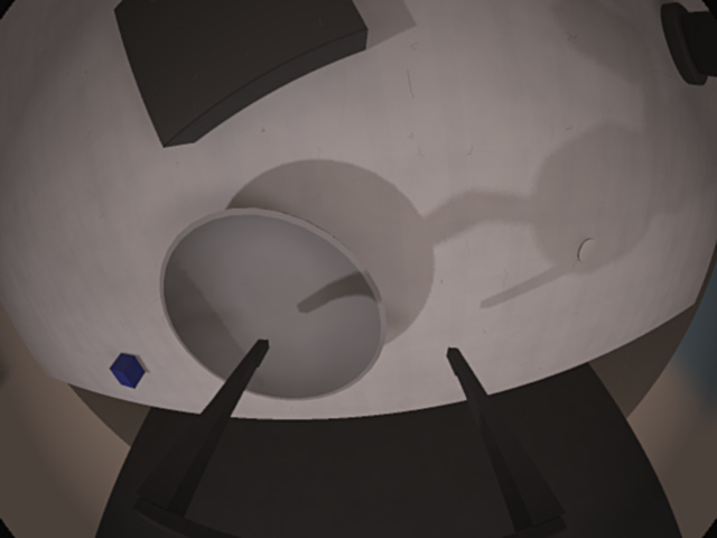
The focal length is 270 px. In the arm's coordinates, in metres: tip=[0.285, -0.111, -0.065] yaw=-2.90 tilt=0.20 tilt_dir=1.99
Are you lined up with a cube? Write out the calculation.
Cube: at (127, 370)
Spot straight below the gripper: (357, 335)
Gap right in the image: about -0.240 m
Gap up in the image: about -0.080 m
Image right, in the arm's axes = (cos(yaw), sin(yaw)) = (cos(-2.90), sin(-2.90)) = (-0.971, -0.239)
Image up, in the arm's axes = (-sin(yaw), cos(yaw)) = (0.239, -0.971)
Move = gap right * image right + gap up * image up = -0.240 * (-0.971, -0.239) + (-0.080) * (0.239, -0.971) = (0.214, 0.135) m
Goal = tip + move = (0.285, -0.111) + (0.214, 0.135) = (0.499, 0.024) m
Distance to move = sqrt(0.214^2 + 0.135^2) = 0.253 m
Lined up (within 0.02 m)? 0.253 >= 0.02, so no
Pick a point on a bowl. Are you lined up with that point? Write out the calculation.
Bowl: at (272, 299)
Spot straight below the gripper: (357, 335)
Gap right in the image: about -0.056 m
Gap up in the image: about 0.014 m
Image right, in the arm's axes = (cos(yaw), sin(yaw)) = (cos(-2.90), sin(-2.90)) = (-0.971, -0.239)
Image up, in the arm's axes = (-sin(yaw), cos(yaw)) = (0.239, -0.971)
Move = gap right * image right + gap up * image up = -0.056 * (-0.971, -0.239) + 0.014 * (0.239, -0.971) = (0.058, 0.000) m
Goal = tip + move = (0.285, -0.111) + (0.058, 0.000) = (0.343, -0.111) m
Distance to move = sqrt(0.058^2 + 0.000^2) = 0.058 m
Lined up (within 0.02 m)? 0.058 >= 0.02, so no
